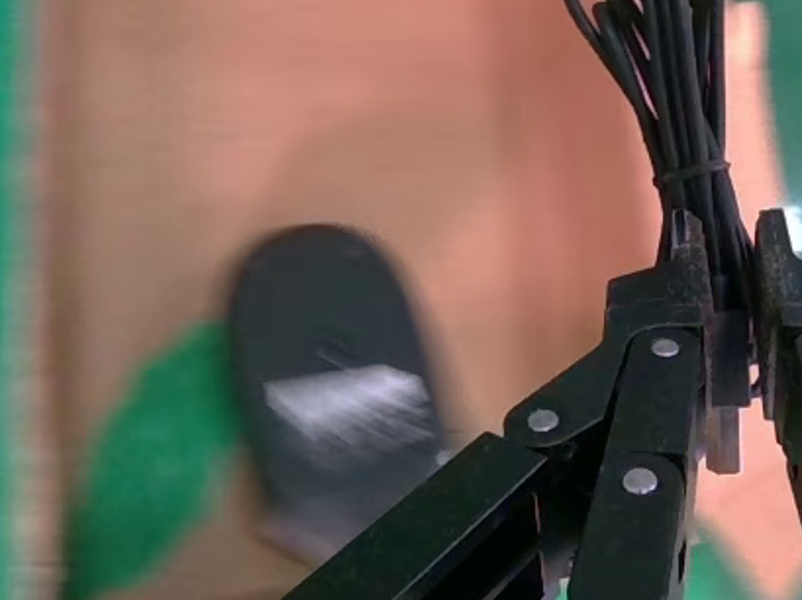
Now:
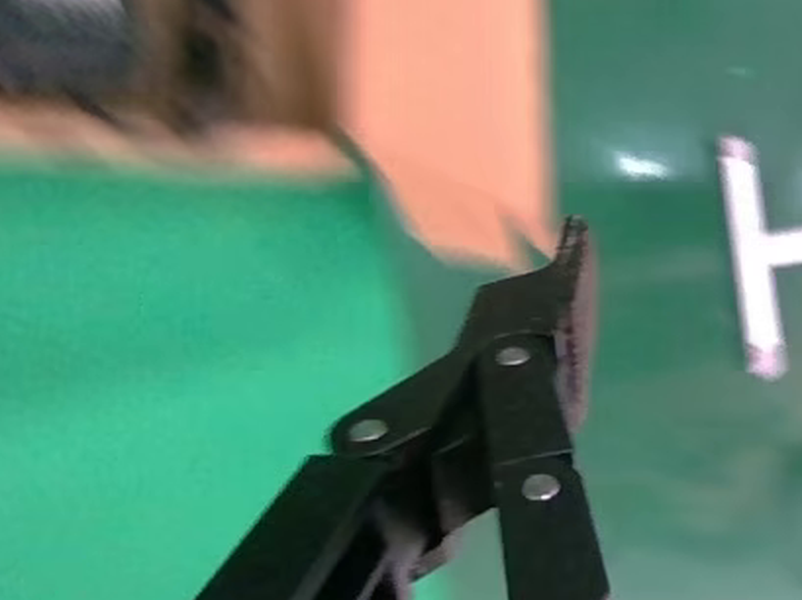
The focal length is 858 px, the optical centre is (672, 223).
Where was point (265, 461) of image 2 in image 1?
out of view
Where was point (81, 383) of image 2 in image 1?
out of view
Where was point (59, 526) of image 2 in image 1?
out of view
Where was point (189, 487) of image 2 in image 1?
out of view
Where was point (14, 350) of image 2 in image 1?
out of view
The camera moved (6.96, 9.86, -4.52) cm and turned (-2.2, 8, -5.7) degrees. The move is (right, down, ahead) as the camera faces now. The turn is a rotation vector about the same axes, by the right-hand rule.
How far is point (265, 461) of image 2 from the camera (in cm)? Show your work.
Same point in image 1: out of view, so can't triangulate
Estimated depth ≈ 34.6 cm
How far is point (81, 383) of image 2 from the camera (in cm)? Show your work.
Same point in image 1: out of view, so can't triangulate
Estimated depth ≈ 30.4 cm
